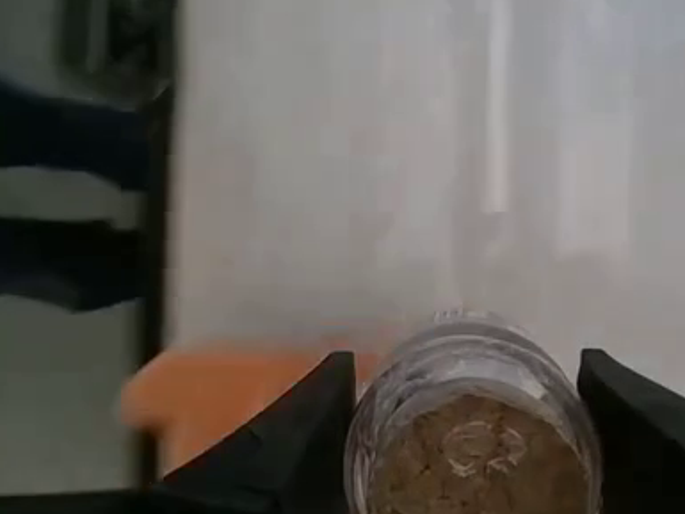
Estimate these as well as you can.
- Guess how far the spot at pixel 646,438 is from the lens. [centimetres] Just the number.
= 6.9
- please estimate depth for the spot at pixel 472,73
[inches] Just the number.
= 10.6
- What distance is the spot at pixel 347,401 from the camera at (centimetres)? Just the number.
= 8.9
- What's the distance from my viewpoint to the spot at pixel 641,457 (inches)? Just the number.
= 2.8
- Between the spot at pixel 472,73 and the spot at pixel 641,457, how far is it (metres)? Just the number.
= 0.228
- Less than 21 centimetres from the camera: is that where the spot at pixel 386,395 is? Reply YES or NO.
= YES
